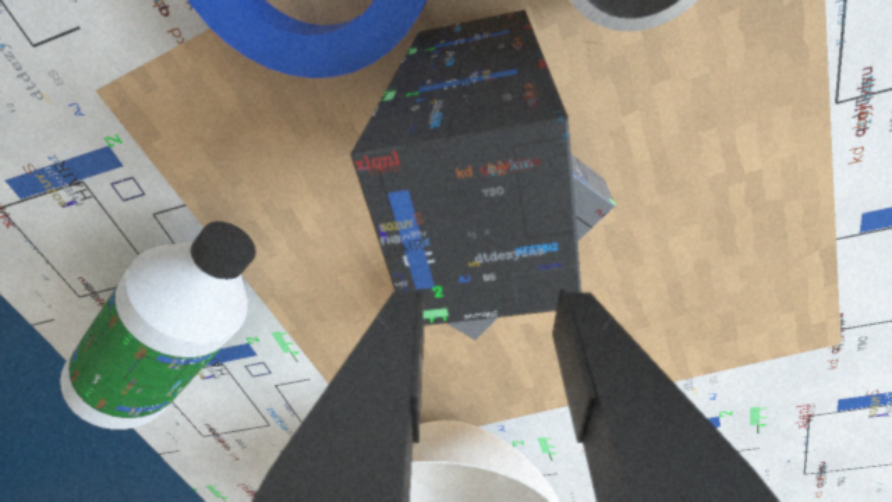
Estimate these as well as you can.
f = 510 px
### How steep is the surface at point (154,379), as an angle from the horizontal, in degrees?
about 24 deg

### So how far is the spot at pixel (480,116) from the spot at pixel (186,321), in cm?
about 21.9 cm

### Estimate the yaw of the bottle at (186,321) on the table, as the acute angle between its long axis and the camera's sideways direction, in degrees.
about 48 deg

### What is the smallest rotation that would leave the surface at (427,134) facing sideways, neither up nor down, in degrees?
about 1 deg

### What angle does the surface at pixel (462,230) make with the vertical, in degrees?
about 90 deg

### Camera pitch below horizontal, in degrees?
about 56 deg

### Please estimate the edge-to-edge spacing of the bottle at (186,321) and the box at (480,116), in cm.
about 11.6 cm

